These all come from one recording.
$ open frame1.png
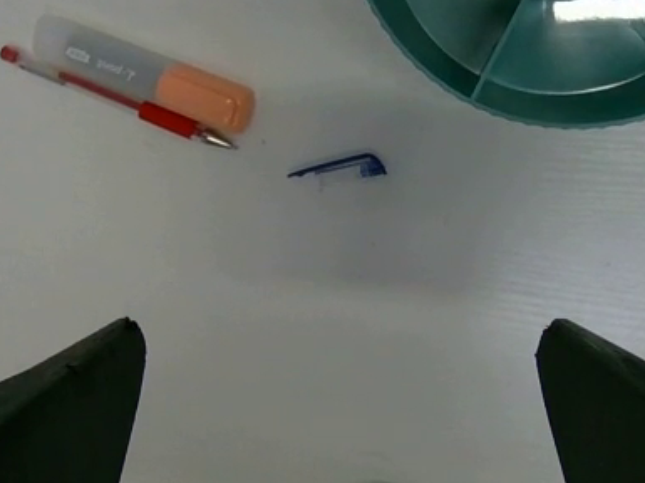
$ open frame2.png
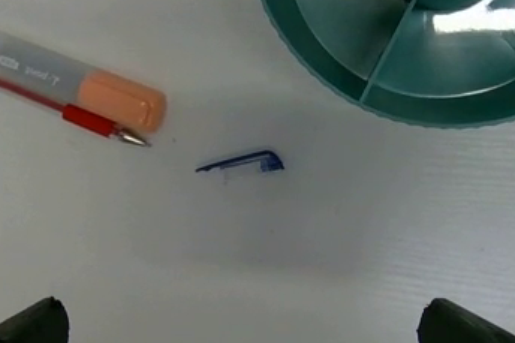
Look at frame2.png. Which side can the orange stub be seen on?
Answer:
Left
